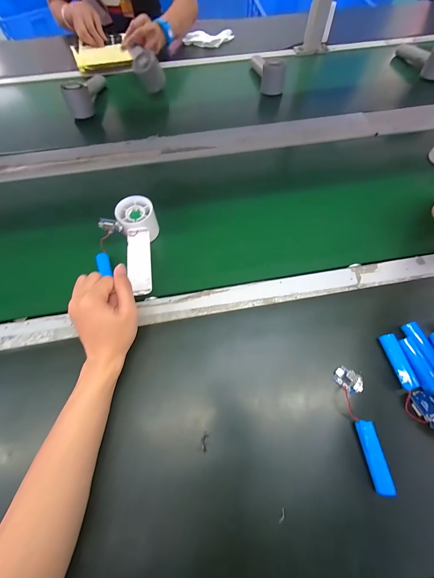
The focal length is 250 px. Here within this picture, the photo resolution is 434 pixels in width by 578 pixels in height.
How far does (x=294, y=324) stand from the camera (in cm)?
50.3

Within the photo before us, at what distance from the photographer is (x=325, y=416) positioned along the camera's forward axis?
0.456 m

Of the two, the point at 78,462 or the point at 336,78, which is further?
the point at 336,78

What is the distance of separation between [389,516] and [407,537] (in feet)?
0.081

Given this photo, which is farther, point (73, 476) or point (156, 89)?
point (156, 89)

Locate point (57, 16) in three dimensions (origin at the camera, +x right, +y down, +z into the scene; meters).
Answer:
(-0.507, -0.869, 0.794)

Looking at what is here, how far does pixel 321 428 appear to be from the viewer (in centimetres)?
45.3

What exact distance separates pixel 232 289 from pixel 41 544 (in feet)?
1.072

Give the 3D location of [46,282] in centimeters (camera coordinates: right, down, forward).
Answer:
(-47.2, -1.9, 69.0)

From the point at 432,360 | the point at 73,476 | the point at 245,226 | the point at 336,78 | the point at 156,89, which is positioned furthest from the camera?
the point at 336,78

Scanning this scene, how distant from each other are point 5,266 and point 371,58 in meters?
1.105

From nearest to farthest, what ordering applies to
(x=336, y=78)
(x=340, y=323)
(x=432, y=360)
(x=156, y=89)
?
(x=432, y=360), (x=340, y=323), (x=156, y=89), (x=336, y=78)

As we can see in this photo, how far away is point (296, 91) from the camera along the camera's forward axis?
787 millimetres

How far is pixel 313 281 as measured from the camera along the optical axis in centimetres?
38.3

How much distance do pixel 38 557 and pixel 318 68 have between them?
3.694 ft

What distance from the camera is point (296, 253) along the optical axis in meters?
0.521

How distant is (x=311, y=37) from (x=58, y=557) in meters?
1.105

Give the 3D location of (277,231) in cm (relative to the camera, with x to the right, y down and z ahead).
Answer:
(12.7, -12.2, 52.8)

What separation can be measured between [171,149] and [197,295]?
34.6cm

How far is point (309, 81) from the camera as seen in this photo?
768 millimetres

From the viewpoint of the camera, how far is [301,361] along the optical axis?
496mm

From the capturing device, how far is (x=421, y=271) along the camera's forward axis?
1.247 feet

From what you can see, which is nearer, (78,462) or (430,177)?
(78,462)
